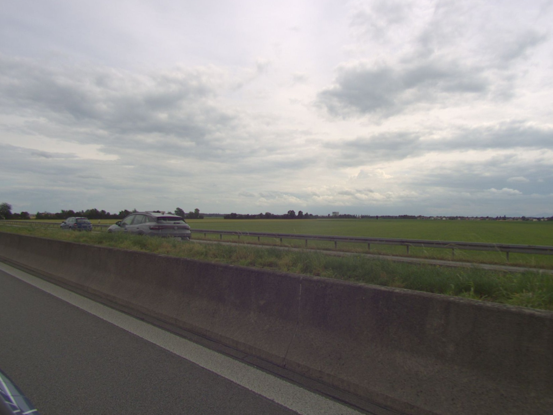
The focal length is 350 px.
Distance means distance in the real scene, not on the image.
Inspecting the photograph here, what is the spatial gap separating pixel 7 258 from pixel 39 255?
2.79 m

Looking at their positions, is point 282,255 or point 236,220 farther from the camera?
point 282,255

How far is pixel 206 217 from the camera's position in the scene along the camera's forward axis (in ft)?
36.3

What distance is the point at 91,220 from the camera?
29331 millimetres

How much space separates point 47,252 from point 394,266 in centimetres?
1011

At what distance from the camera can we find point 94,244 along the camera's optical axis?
7.64m

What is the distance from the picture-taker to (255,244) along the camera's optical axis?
231 inches

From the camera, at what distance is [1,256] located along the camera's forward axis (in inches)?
461

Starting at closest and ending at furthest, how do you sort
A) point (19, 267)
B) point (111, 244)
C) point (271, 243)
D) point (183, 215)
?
1. point (271, 243)
2. point (111, 244)
3. point (19, 267)
4. point (183, 215)

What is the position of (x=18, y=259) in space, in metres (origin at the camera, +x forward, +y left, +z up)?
(10.46, 7.63, -1.49)

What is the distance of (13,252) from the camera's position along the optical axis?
11.3 metres

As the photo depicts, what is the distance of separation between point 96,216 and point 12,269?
20906 mm

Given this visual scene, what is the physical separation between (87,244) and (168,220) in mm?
4482

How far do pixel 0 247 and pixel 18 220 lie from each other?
79943 mm

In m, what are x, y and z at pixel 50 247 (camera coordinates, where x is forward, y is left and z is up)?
(8.87, 5.67, -0.96)

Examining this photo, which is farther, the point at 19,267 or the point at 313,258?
the point at 313,258

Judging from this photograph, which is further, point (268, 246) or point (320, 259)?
point (320, 259)

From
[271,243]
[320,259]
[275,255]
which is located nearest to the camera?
[271,243]

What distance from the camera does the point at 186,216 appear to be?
1161 cm

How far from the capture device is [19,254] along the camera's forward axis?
10.7 m

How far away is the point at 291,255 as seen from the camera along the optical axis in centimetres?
1510

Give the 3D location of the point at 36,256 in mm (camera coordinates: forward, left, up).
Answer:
(9522, 6458, -1282)

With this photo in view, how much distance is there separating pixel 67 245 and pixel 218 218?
4.23 meters
